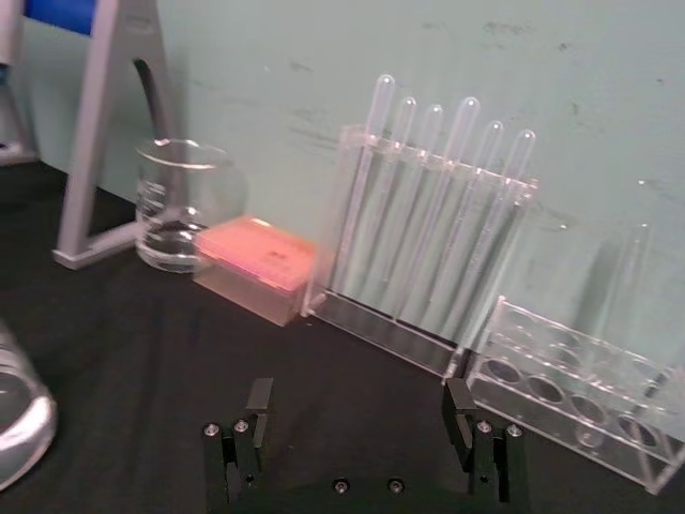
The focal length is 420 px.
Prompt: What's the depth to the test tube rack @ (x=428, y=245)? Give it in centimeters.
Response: 41.0 cm

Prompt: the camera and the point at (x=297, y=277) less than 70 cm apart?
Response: yes

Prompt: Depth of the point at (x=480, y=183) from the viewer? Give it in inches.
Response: 14.1 in

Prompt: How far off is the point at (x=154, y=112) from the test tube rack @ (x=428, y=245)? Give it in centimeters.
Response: 31.4 cm

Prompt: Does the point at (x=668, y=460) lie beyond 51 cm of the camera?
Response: no

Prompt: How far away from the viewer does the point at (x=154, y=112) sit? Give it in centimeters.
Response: 43.7 cm

